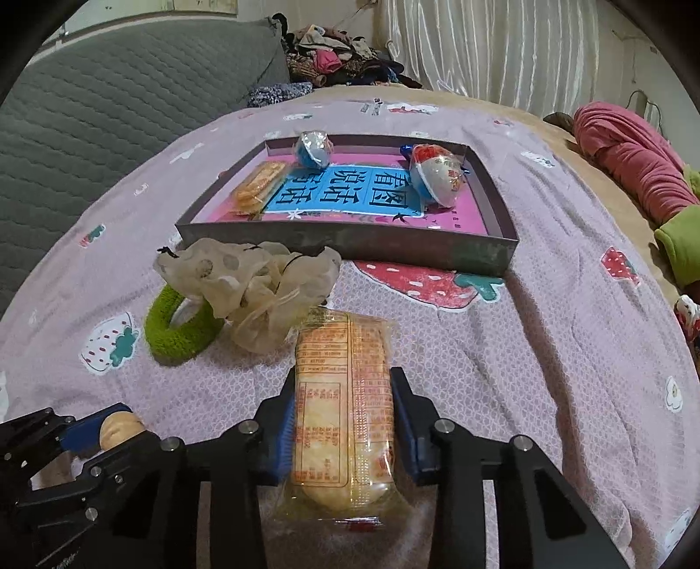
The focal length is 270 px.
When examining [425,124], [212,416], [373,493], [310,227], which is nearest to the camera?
[373,493]

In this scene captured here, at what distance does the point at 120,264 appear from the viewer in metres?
0.219

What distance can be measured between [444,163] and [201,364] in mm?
257

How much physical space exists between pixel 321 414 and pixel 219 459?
42 millimetres

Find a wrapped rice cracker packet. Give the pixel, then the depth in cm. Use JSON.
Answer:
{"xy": [344, 406], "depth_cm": 9.4}

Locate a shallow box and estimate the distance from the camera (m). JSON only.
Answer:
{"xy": [350, 240], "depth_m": 0.196}

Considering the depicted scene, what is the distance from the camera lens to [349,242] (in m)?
0.197

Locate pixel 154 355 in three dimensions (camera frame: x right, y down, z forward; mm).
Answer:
(-134, 34, 149)

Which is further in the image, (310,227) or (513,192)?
(513,192)

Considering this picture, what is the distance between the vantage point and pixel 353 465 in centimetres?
8.0

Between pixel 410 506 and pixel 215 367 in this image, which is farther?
pixel 215 367

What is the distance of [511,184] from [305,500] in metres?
0.385

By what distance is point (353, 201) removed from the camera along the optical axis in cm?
25.5

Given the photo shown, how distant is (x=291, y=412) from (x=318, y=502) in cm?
3.6

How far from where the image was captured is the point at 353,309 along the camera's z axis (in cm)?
17.0

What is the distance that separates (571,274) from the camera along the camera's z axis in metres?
0.174

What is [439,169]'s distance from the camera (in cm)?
21.5

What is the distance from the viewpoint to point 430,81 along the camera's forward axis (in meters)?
1.546

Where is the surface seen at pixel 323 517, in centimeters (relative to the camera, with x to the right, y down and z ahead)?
(-0.9, 7.6, 7.4)

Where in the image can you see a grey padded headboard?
[88,110]
